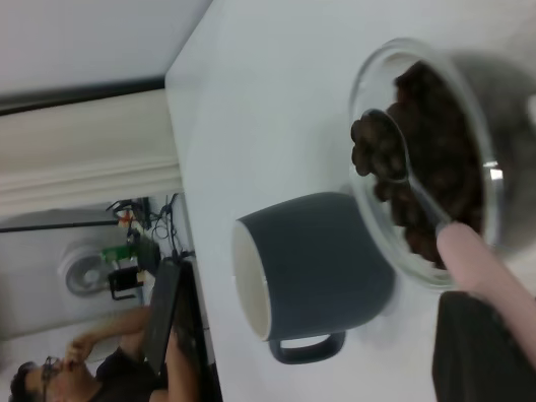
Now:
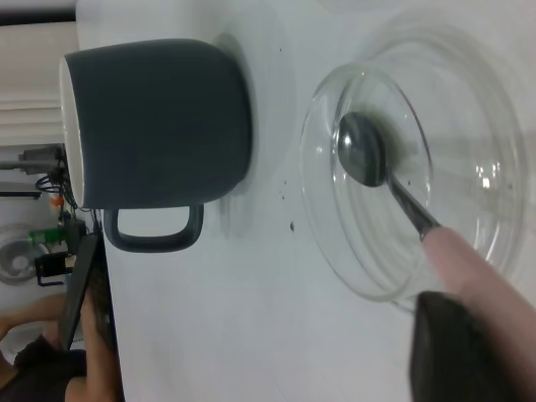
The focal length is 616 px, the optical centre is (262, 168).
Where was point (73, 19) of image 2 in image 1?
[162, 86]
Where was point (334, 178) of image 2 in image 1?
hidden
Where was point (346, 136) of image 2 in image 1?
hidden
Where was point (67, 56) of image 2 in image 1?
[244, 219]
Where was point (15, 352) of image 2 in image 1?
[96, 364]
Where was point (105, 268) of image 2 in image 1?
[191, 296]
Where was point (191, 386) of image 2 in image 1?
out of view
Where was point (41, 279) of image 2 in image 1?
[114, 293]
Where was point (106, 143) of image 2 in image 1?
[288, 300]
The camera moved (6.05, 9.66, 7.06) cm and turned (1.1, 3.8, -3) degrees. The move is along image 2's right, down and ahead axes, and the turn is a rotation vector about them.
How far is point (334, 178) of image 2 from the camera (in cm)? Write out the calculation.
Match in image 1: hidden, so can't triangulate
Depth by eye ≈ 25.2 cm
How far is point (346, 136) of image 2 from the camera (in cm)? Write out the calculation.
Match in image 1: hidden, so can't triangulate
Depth by eye ≈ 23.1 cm
